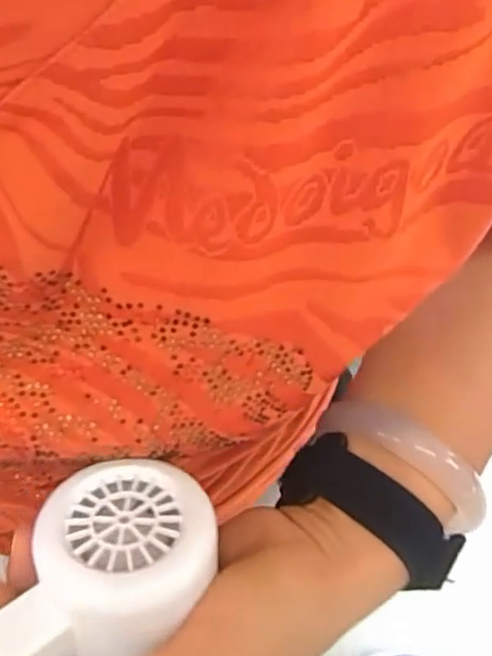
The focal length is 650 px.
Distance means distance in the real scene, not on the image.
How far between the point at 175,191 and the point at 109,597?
12.0cm

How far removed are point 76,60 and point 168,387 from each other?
10.0 cm

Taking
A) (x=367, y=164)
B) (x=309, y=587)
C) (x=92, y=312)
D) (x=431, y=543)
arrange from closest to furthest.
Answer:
1. (x=367, y=164)
2. (x=92, y=312)
3. (x=309, y=587)
4. (x=431, y=543)

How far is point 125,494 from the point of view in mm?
213

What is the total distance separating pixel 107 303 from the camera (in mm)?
188

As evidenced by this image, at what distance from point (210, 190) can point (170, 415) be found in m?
0.077

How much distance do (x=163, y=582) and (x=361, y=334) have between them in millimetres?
95

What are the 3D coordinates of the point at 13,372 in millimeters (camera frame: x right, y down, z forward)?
(-74, 14, 201)

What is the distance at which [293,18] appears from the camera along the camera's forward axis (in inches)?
5.38

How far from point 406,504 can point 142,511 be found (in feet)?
0.336

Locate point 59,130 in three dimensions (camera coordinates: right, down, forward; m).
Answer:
(-0.043, -0.046, 0.147)

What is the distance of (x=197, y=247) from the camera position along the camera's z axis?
0.172m

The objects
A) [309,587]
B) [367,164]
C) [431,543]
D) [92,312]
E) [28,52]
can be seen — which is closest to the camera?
[28,52]

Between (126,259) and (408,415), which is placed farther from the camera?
(408,415)

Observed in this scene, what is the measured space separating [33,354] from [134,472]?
5.4cm

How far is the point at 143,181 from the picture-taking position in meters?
0.168

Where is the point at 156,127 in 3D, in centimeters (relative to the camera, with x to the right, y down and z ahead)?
(-2.2, -4.9, 15.9)

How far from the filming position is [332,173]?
0.550ft

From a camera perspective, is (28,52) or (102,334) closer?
(28,52)

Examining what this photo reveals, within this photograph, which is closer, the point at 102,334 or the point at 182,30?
the point at 182,30

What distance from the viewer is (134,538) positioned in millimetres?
200

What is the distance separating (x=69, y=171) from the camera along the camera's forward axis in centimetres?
15.3

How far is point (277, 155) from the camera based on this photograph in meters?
0.154
